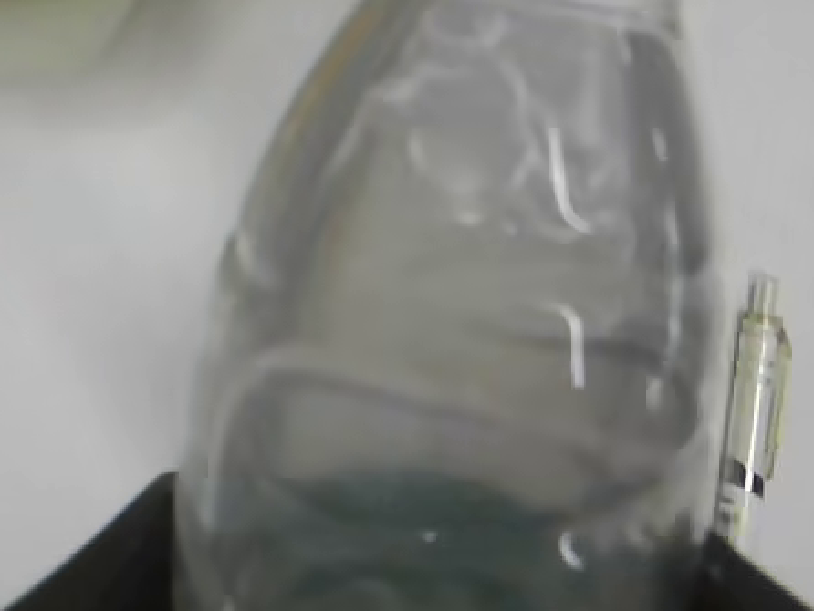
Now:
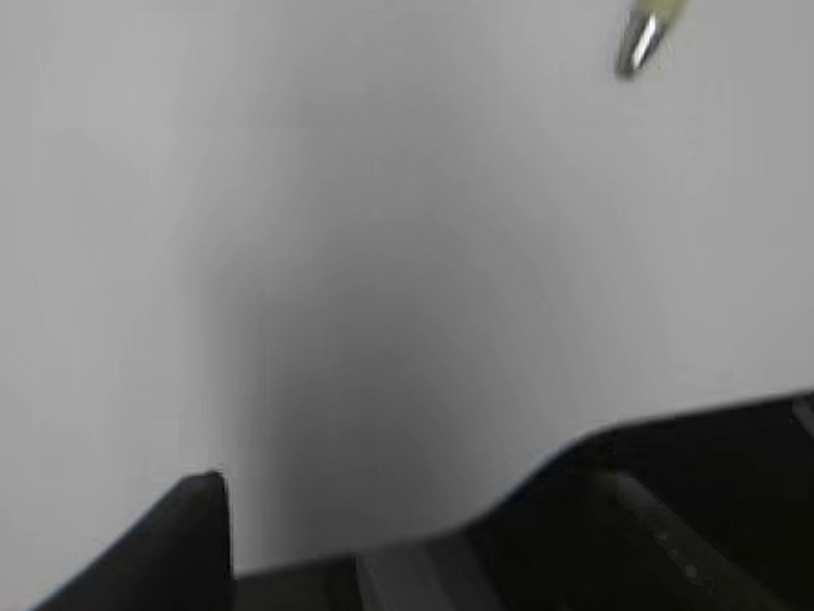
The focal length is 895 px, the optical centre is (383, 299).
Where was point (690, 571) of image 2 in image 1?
on the gripper
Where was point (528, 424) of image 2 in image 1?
out of view
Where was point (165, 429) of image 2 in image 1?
out of view
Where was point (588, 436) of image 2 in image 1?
out of view
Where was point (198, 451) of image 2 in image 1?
out of view
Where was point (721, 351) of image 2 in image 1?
out of view
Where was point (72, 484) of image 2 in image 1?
out of view
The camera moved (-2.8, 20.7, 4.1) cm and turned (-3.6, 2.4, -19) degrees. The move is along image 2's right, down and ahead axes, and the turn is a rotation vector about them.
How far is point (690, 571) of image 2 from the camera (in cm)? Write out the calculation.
Match in image 1: it moves with the camera, so can't triangulate
Estimated depth ≈ 9.1 cm
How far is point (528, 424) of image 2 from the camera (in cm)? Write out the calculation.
Match in image 1: out of view, so can't triangulate
Estimated depth ≈ 25.5 cm
